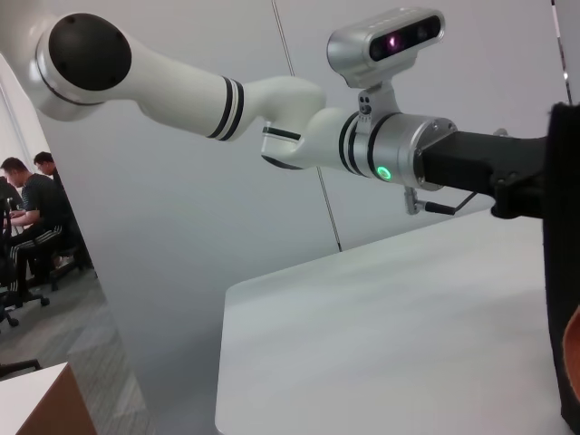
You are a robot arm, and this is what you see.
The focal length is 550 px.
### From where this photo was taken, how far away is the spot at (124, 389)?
It's 214.0 cm away.

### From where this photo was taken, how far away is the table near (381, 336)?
It's 53.8 cm away.

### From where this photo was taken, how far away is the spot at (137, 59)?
It's 45.0 cm away.

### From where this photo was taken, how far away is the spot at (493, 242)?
It's 71.8 cm away.

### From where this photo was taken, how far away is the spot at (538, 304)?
It's 51.7 cm away.

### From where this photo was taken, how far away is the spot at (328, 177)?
It's 86.4 cm away.

